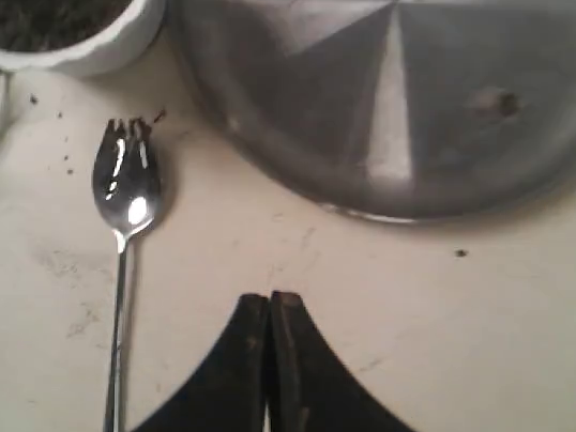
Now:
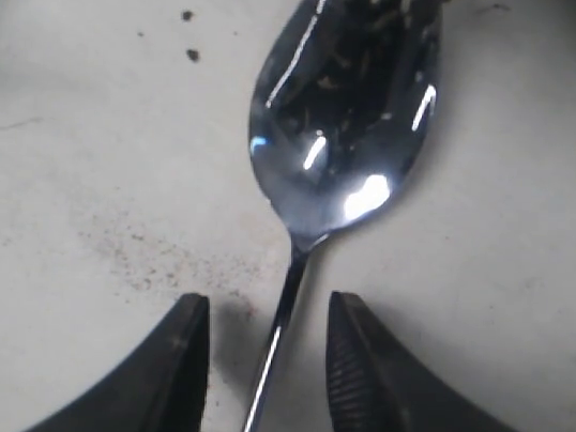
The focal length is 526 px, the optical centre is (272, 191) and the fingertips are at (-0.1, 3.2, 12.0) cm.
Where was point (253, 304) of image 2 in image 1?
[112, 274]
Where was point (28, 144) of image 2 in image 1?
[7, 219]
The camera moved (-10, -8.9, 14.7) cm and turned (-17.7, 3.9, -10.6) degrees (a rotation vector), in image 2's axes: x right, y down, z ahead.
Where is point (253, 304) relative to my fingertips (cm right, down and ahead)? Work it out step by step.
In image 1: (112, 274)
Lens distortion: small
Corrected for the turn = (112, 274) rotated by (17.7, -3.9, 10.6) degrees = (73, 76)
Disparity in y = 76 - 304 = -228 px
Pixels from centre = 76 - 191 = -115 px
Depth = (focal length · move down - pixels from centre · move ahead) / disparity = (526 · (-8.9) - (-115) · 14.7) / (-228) = (-4681.4 - (-1690.5)) / (-228) = -2990.9 / (-228) = 13.1 cm
Right of the camera = (x - centre x) · depth / focal length = (253 - 272) · 13.1 / 526 = -0.5 cm
Down from the camera = (y - centre y) · depth / focal length = (304 - 191) · 13.1 / 526 = 2.8 cm
From the fingertips = (right, down, depth) - fingertips = (-0.5, 2.8, 13.1) - (-0.1, 3.2, 12.0) = (-0.4, -0.4, 1.1) cm
If I closed now, would that point be between the fingertips? maybe
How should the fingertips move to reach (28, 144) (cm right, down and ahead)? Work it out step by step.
In image 1: (7, 219)
Lens distortion: small
Corrected for the turn = (7, 219) rotated by (17.7, -3.9, 10.6) degrees = (-39, -6)
Disparity in y = -6 - 144 = -150 px
Pixels from centre = -6 - 191 = -197 px
Depth = (focal length · move down - pixels from centre · move ahead) / disparity = (526 · (-8.9) - (-197) · 14.7) / (-150) = (-4681.4 - (-2895.9)) / (-150) = -1785.5 / (-150) = 11.9 cm
Right of the camera = (x - centre x) · depth / focal length = (28 - 272) · 11.9 / 526 = -5.5 cm
Down from the camera = (y - centre y) · depth / focal length = (144 - 191) · 11.9 / 526 = -1.1 cm
From the fingertips = (right, down, depth) - fingertips = (-5.5, -1.1, 11.9) - (-0.1, 3.2, 12.0) = (-5.4, -4.3, -0.1) cm
If I closed now, would that point be between the fingertips? no
